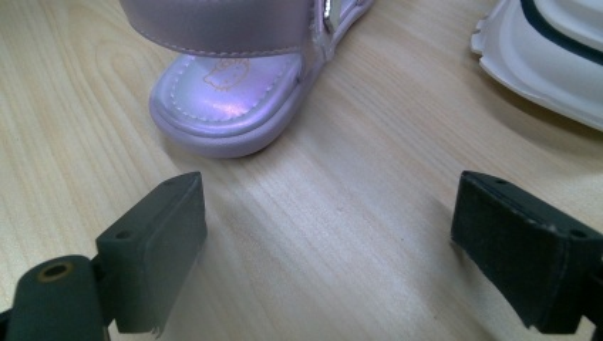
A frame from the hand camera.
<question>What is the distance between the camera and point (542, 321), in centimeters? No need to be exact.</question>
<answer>6</answer>
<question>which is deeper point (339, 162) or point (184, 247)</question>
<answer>point (339, 162)</answer>
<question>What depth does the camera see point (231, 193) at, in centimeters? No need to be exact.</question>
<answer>11</answer>
